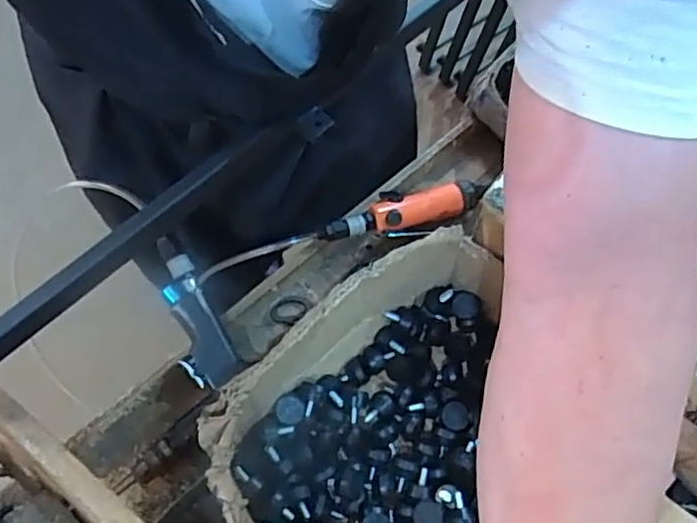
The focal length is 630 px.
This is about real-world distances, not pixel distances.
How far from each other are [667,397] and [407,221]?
491 millimetres

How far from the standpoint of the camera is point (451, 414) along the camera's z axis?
2.015 ft

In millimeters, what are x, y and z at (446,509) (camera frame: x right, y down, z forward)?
(91, 228, 578)

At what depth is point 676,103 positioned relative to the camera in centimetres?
25.3

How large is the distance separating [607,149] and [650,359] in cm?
10.2

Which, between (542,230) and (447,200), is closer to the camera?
(542,230)

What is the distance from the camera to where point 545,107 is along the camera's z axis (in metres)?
0.28

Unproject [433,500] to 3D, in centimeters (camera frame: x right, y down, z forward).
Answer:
(7.9, 22.4, 59.0)

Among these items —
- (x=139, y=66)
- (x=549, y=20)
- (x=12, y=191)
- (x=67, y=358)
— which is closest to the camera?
(x=549, y=20)

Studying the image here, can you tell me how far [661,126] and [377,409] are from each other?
0.44m

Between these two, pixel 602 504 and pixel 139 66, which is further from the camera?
pixel 139 66

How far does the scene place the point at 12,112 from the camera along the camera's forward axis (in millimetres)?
1723

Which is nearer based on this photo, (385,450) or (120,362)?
(385,450)

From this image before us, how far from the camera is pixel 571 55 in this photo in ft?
0.86

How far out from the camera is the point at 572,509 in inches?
11.73

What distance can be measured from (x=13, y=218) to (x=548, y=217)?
1.65 meters

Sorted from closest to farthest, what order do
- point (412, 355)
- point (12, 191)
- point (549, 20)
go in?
1. point (549, 20)
2. point (412, 355)
3. point (12, 191)

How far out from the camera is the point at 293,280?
0.77 meters

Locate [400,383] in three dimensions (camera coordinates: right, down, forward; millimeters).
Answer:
(53, 125, 645)

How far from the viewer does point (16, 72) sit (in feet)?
5.76

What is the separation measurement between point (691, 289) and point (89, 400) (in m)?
0.97

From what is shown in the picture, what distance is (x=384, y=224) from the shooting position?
75.2cm

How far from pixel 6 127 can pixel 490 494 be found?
5.750ft
